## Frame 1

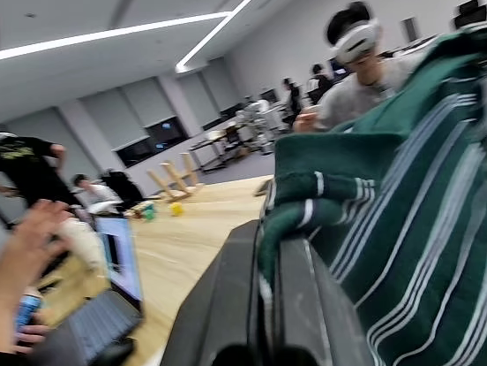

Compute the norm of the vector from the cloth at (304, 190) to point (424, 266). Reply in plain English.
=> The segment joining the cloth at (304, 190) and point (424, 266) has a length of 7.4 cm.
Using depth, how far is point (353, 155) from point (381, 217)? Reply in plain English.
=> The straight-line distance between point (353, 155) and point (381, 217) is 3.0 cm.
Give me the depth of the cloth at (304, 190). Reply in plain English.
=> The cloth at (304, 190) appears at a camera distance of 9.1 cm.
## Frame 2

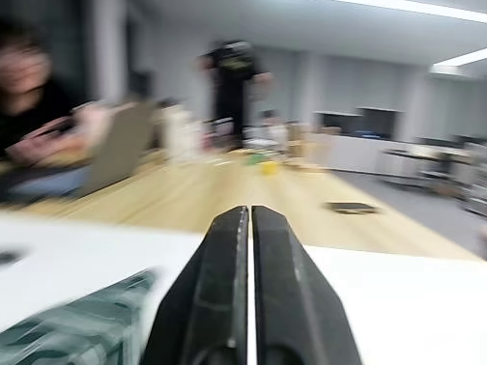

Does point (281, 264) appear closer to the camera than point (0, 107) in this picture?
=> yes
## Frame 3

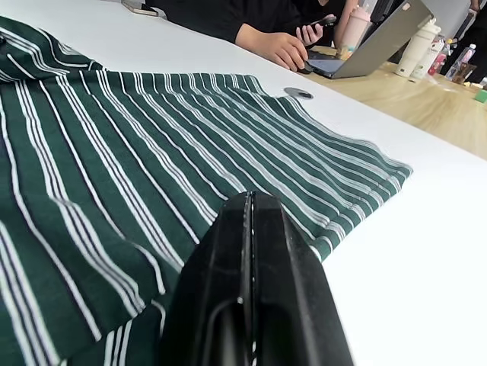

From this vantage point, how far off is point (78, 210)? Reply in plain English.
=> From the look of it, point (78, 210) is 14.9 cm from the camera.
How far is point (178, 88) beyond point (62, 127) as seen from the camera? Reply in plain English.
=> The depth of point (178, 88) exceeds that of point (62, 127) by 12.6 cm.
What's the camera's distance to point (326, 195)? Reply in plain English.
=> Measured from the camera, point (326, 195) is 21.6 cm away.
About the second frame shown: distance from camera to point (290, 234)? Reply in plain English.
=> The depth at point (290, 234) is 7.6 cm.
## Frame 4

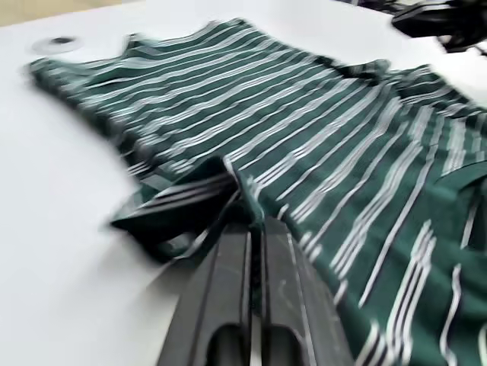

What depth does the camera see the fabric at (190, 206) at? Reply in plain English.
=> The fabric at (190, 206) lies at roughly 10.6 cm from the camera.
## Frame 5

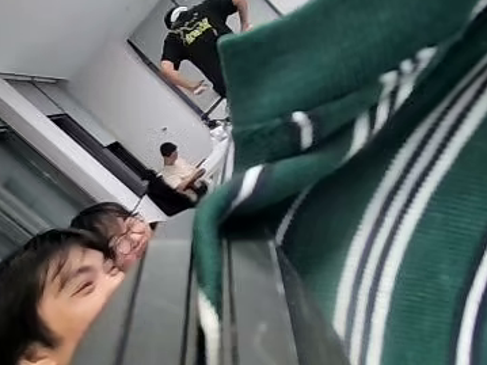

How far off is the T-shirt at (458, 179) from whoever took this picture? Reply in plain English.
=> The distance from the camera to the T-shirt at (458, 179) is 10.2 cm.
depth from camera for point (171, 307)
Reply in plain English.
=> The picture puts point (171, 307) at a depth of 6.6 cm.
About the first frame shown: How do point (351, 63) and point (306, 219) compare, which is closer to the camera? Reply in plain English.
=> Weighing point (351, 63) against point (306, 219) for camera distance, the nearer is point (306, 219).
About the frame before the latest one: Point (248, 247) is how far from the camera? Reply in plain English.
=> In camera coordinates, point (248, 247) has a depth of 7.2 cm.
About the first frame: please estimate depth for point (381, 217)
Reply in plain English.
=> The camera sees point (381, 217) at a depth of 11.2 cm.
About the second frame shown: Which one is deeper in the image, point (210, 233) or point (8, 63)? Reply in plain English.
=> Comparing point (210, 233) and point (8, 63), the more distant object is point (8, 63).
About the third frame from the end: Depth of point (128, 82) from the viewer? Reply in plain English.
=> The depth of point (128, 82) is 29.2 cm.
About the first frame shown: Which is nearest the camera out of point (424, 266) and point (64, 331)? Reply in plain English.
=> Of point (424, 266) and point (64, 331), the one in front from the camera's view is point (424, 266).
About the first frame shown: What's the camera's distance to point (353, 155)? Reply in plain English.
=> From where the picture was taken, point (353, 155) is about 10.8 cm away.
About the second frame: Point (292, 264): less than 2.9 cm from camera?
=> no
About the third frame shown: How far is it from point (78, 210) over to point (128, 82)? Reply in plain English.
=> A straight line from point (78, 210) to point (128, 82) would be 21.2 cm long.
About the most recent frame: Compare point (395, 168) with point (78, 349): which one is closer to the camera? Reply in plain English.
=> Depth-wise, of point (395, 168) and point (78, 349), the nearer is point (78, 349).
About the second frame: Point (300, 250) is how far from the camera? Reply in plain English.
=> From where the picture was taken, point (300, 250) is about 7.1 cm away.
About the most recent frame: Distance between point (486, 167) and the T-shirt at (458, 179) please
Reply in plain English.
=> The distance from point (486, 167) to the T-shirt at (458, 179) is 0.7 cm.
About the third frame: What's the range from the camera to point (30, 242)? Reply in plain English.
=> Relative to the camera, point (30, 242) sits at a depth of 12.8 cm.
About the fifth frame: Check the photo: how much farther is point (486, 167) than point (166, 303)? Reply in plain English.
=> Relative to point (166, 303), point (486, 167) is further back by 3.6 cm.
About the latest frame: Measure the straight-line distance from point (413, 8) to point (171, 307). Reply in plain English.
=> The segment joining point (413, 8) and point (171, 307) has a length of 7.4 cm.
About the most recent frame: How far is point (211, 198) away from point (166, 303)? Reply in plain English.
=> Straight-line distance, point (211, 198) to point (166, 303): 2.3 cm.
